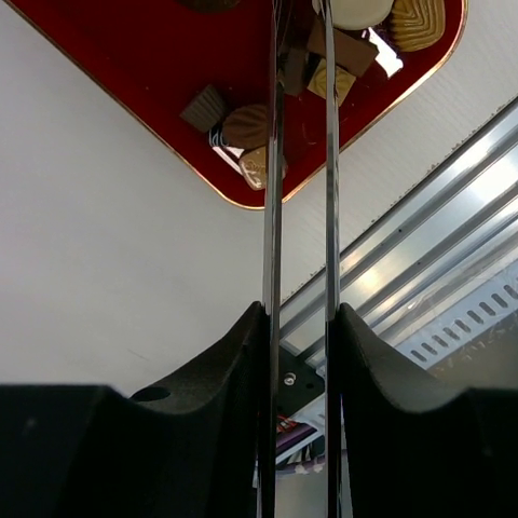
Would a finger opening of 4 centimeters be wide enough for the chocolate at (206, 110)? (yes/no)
Yes.

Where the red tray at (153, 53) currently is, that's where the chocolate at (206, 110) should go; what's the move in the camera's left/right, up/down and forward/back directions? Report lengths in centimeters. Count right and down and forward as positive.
(-2.9, -3.2, 0.0)

